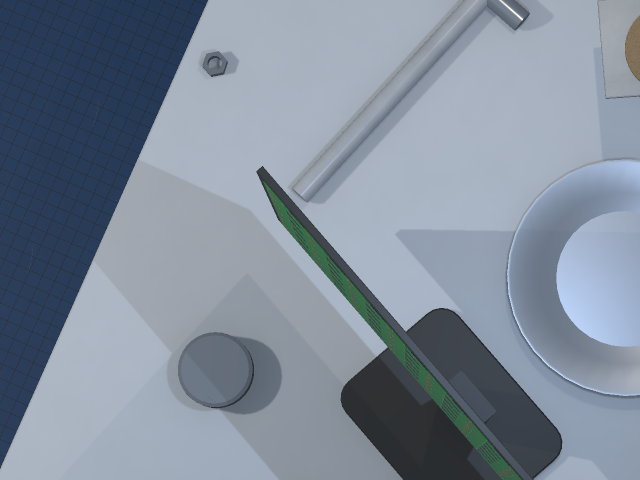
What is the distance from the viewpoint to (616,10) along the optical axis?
2.420 metres

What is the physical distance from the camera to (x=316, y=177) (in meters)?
2.535

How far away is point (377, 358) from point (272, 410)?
13.4 cm

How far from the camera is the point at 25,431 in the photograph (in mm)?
2539

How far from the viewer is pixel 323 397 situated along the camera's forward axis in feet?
8.301

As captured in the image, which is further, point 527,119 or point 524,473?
point 527,119

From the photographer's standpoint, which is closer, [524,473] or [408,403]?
[524,473]

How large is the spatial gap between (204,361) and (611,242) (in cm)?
48.4

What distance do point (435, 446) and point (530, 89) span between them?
1.401ft

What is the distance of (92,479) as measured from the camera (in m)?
2.529

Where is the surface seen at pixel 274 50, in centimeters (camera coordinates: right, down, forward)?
(-5.3, -22.1, 258.0)

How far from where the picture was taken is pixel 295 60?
8.458 feet

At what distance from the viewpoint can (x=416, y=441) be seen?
2.510m

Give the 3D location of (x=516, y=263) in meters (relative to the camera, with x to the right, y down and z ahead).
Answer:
(0.223, 0.027, 2.518)

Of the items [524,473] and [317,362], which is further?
[317,362]

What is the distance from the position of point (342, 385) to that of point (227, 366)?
13.5 centimetres

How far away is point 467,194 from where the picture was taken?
2551 millimetres
